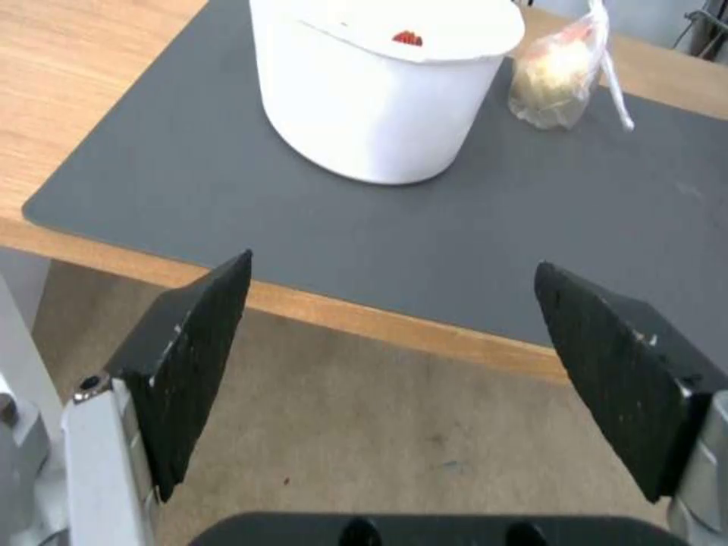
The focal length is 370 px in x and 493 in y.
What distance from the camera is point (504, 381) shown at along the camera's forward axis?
1.14m

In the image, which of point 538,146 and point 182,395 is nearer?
point 182,395

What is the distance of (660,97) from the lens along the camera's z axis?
0.56 meters

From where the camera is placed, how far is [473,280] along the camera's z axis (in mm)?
258

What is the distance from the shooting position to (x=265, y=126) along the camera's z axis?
1.011ft

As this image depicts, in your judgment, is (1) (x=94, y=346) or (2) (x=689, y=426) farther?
(1) (x=94, y=346)

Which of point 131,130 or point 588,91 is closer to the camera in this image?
point 131,130

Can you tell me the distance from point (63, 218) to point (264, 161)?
0.420 feet

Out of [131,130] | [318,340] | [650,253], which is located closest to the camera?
[131,130]

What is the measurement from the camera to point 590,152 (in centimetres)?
40.0

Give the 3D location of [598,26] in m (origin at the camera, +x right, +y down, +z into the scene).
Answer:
(0.244, -0.191, 0.373)

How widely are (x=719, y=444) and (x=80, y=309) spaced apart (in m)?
1.22

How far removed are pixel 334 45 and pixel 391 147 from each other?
0.07 meters

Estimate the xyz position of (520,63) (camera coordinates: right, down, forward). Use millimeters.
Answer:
(174, -173, 399)

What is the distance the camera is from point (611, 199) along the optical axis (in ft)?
1.16

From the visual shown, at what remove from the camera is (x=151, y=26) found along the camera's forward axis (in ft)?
1.21

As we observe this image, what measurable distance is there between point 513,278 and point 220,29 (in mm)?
349

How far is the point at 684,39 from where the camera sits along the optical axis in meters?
1.85

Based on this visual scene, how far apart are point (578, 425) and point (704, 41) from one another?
1.70 m

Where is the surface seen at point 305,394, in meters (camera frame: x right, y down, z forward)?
(-0.148, 0.239, 0.988)

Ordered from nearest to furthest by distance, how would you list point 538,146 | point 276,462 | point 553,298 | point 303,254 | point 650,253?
point 553,298 → point 303,254 → point 650,253 → point 538,146 → point 276,462

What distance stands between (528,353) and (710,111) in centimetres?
60.0

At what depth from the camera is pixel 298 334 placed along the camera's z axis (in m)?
1.08
